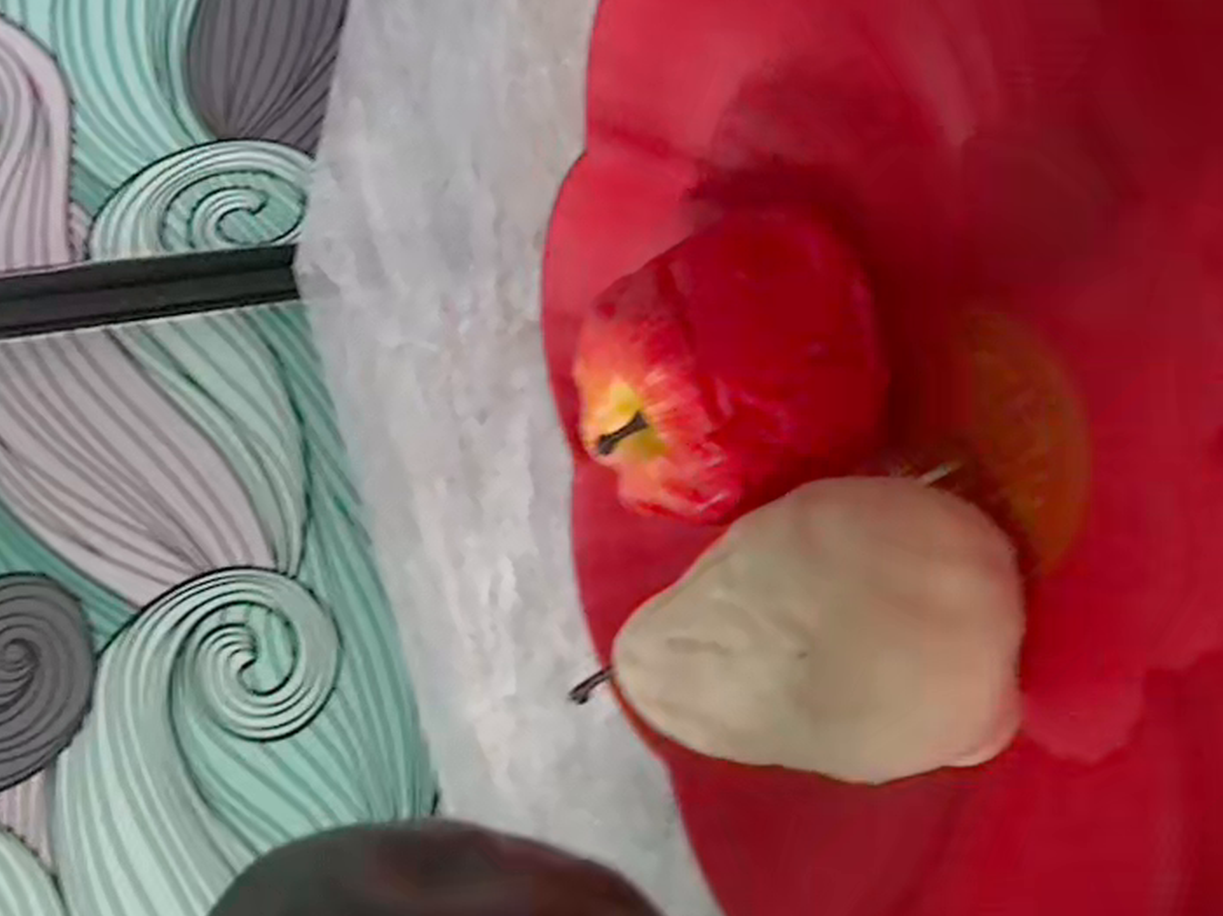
Turn the image a quarter turn anticlockwise: which of the pear or the apple is then nearer the left-hand edge?
A) the pear
B) the apple
B
A graduated filter darkens the photo progressively toward its top edge. Which of the pear or the apple gets darkened more?
A) the apple
B) the pear
A
In a list sorted by increasing x-coordinate, would an object exactly at the image centre come before or after the pear?
A) before
B) after
A
